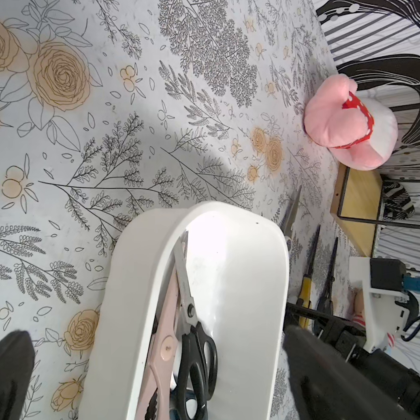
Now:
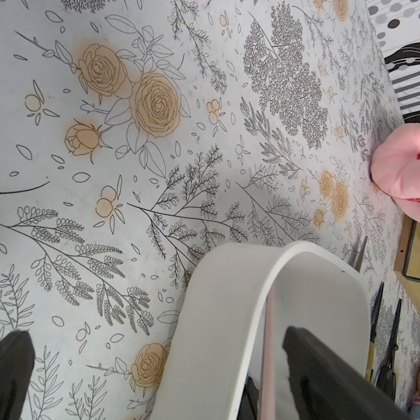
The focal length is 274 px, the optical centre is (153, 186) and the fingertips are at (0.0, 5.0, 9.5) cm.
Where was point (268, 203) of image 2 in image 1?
[198, 165]
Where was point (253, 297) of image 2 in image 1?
[155, 262]
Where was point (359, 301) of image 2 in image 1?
[276, 248]
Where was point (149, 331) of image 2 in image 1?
[79, 300]
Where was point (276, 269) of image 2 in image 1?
[177, 232]
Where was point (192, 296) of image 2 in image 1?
[117, 262]
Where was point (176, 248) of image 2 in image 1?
[100, 218]
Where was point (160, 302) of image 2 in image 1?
[89, 271]
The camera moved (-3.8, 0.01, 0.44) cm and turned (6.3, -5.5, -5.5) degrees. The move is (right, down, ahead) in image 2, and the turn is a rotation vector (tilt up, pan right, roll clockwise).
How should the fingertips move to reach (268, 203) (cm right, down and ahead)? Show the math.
Match in image 1: (198, 165)
Lens distortion: small
With the camera's turn undone = (198, 165) rotated by (-6.3, 5.5, 5.5) degrees = (226, 201)
Parallax in x = 226 - 268 = -42 px
Pixels from centre = 226 - 153 = 73 px
Depth = (focal length · move right - pixels from centre · move ahead) / parallax = (274 · (-3.8) - 73 · 0.44) / (-42) = (-1041.2 - 32.12) / (-42) = -1073.32 / (-42) = 25.6 cm
Right of the camera = (x - centre x) · depth / focal length = (268 - 153) · 25.6 / 274 = 10.7 cm
Down from the camera = (y - centre y) · depth / focal length = (203 - 186) · 25.6 / 274 = 1.6 cm
Offset = (right, down, depth) - fingertips = (10.7, 1.6, 25.6) - (0.0, 5.0, 9.5) = (10.7, -3.4, 16.1) cm
Between the fingers? no
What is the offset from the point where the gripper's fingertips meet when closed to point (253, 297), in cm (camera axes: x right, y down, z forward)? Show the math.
Match in image 1: (155, 262)
Lens distortion: small
With the camera's turn undone = (155, 262) rotated by (-6.3, 5.5, 5.5) degrees = (173, 297)
Parallax in x = 173 - 253 = -80 px
Pixels from centre = 173 - 153 = 20 px
Depth = (focal length · move right - pixels from centre · move ahead) / parallax = (274 · (-3.8) - 20 · 0.44) / (-80) = (-1041.2 - 8.8) / (-80) = -1050 / (-80) = 13.1 cm
Right of the camera ≈ 4.8 cm
Down from the camera ≈ 5.0 cm
Offset = (right, down, depth) - fingertips = (4.8, 5.0, 13.1) - (0.0, 5.0, 9.5) = (4.8, 0.0, 3.6) cm
Between the fingers? no
